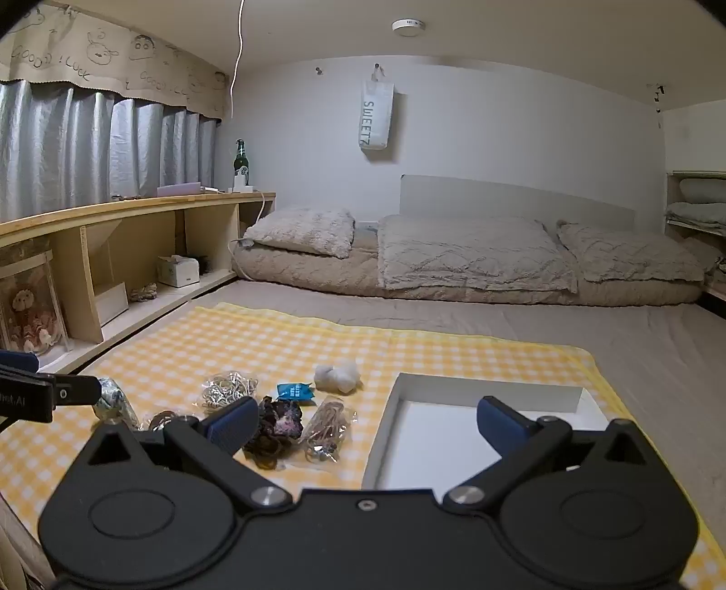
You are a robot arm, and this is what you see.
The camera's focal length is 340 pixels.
From the lens, the surface at (x=527, y=277) is about 40 in away.
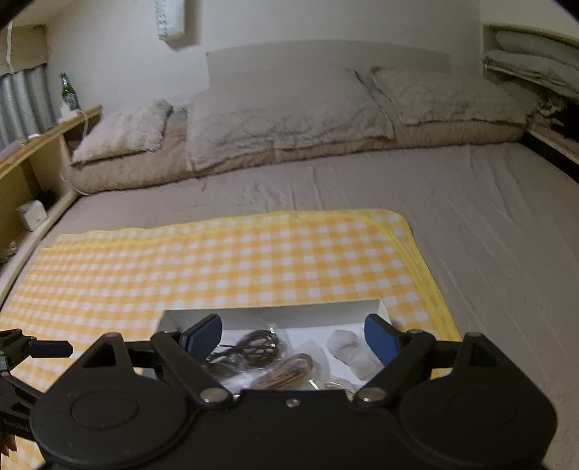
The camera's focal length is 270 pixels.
From the lens, the surface at (x=188, y=221) is about 24 in away.
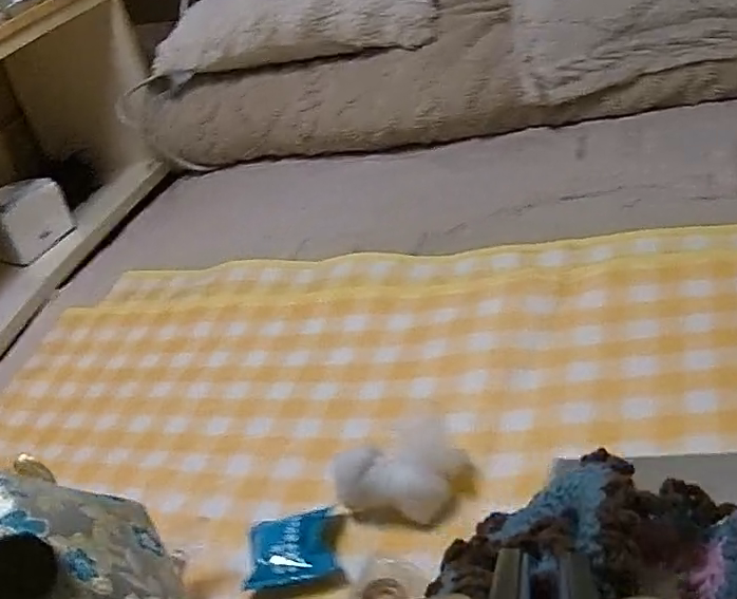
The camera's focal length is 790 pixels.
From the lens, the surface at (x=594, y=307) is about 21 in away.
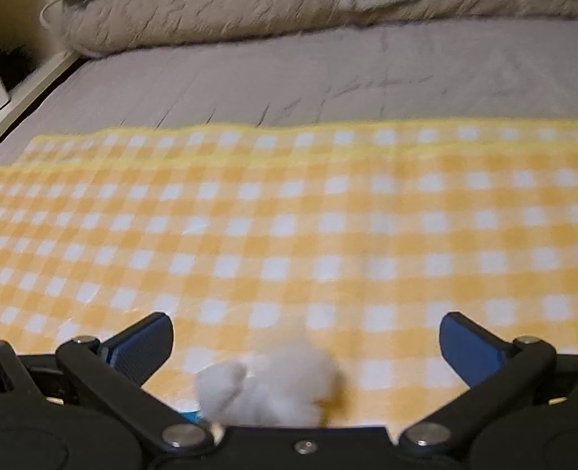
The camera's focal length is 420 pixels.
From the lens, the surface at (x=439, y=364) is about 9 in away.
